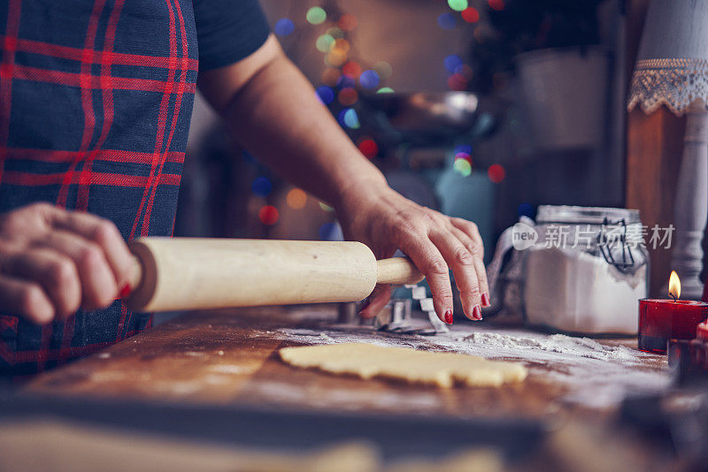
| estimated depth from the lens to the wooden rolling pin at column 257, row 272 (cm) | 88 |
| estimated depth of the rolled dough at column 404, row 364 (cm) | 84 |
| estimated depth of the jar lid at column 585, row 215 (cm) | 113 |
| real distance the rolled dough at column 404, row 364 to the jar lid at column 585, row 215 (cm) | 41 |
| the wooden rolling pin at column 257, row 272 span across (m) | 0.06 |
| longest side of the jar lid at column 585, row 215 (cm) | 13 |
